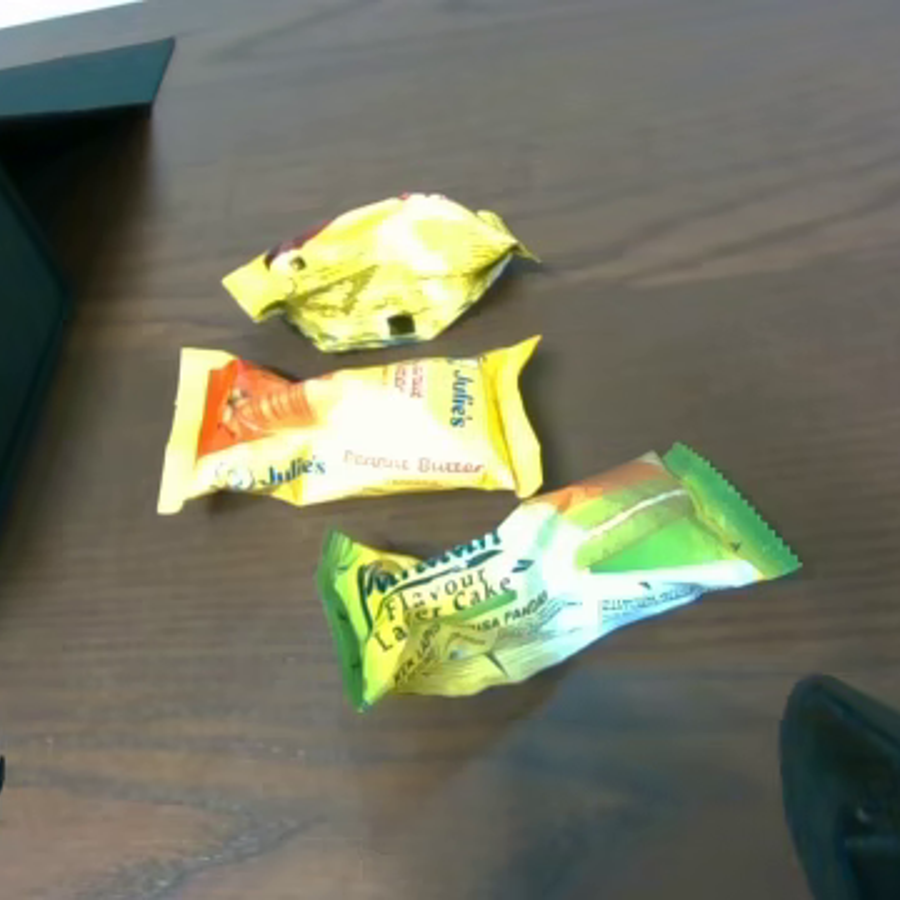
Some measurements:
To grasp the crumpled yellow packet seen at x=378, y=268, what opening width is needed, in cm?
Probably around 5.2 centimetres.

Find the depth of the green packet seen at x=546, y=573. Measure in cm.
Approximately 20.5 centimetres.

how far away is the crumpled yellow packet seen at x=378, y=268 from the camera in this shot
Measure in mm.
Roughly 294 millimetres from the viewpoint.

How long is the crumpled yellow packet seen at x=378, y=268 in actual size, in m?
About 0.086 metres, I think.

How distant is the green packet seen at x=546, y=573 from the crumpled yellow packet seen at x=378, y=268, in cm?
Estimated: 13.7 centimetres.

